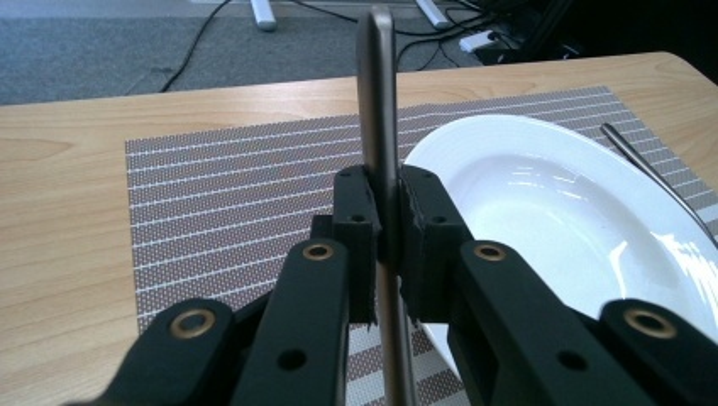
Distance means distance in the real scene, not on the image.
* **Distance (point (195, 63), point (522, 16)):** 137.7 cm
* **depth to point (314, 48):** 138.7 cm
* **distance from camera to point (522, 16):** 161.6 cm
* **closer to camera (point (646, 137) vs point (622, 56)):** point (646, 137)
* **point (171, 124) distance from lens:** 24.2 cm
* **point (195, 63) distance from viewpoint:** 121.3 cm
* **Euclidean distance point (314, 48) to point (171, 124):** 126.5 cm
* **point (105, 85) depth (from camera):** 108.6 cm
